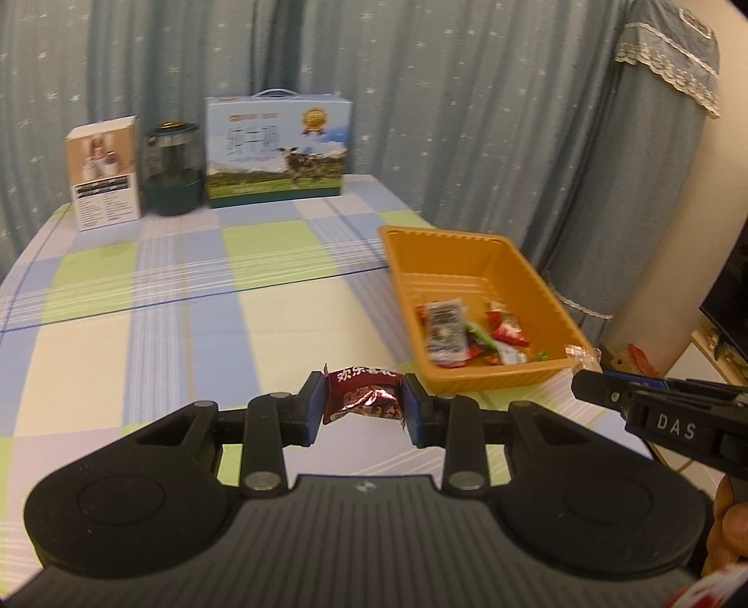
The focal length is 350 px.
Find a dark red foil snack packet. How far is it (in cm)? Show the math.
Position in the image: (363, 397)
Edge pixels: (363, 415), (364, 366)
Apparent span = sqrt((364 - 363)^2 + (415 - 366)^2) = 49 px
Physical span: about 2.1 cm
Depth = focal length * physical span / apparent span = 350 * 2.1 / 49 = 15.0 cm
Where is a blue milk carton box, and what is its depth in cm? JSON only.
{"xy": [278, 149], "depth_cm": 59.8}
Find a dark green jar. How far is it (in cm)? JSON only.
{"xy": [173, 170], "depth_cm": 52.7}
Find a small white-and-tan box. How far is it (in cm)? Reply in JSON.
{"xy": [104, 173], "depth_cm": 45.9}
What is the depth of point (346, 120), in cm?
61.7
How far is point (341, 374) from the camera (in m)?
0.150
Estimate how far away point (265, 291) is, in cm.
44.1
